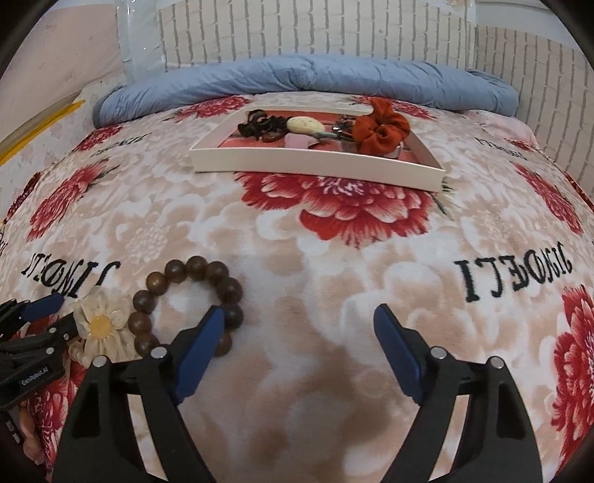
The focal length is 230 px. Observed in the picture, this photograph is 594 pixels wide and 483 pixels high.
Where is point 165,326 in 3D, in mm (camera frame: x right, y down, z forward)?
(-98, 61, 140)

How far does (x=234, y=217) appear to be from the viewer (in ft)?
0.72

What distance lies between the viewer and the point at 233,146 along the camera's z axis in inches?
13.19

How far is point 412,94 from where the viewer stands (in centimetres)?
64.6

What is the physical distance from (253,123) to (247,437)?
386 millimetres

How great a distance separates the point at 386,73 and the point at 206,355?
3.122 feet

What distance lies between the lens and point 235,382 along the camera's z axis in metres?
0.11

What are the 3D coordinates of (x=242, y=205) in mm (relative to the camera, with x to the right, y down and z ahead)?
(-57, -40, 232)

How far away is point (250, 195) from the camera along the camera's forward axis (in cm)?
24.4

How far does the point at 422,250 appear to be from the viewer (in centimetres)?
18.9

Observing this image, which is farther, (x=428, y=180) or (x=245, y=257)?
(x=428, y=180)

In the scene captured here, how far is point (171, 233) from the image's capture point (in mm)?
206

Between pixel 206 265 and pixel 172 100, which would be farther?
pixel 172 100

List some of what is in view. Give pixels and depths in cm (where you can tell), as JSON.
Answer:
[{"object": "rolled blue quilt", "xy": [304, 80], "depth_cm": 65.3}, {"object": "wall", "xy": [297, 29]}]

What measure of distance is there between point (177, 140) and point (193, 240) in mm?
313

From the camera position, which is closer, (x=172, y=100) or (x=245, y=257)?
(x=245, y=257)

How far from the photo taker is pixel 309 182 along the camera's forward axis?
261 millimetres

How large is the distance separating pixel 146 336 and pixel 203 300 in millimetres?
53
